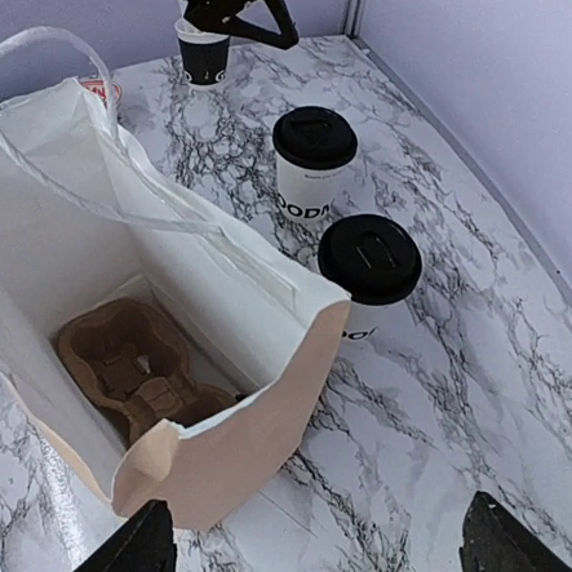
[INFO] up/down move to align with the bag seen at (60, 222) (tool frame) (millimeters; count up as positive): 16
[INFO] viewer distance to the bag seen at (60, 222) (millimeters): 275
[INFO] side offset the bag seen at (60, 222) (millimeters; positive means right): -179
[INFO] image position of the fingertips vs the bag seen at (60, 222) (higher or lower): lower
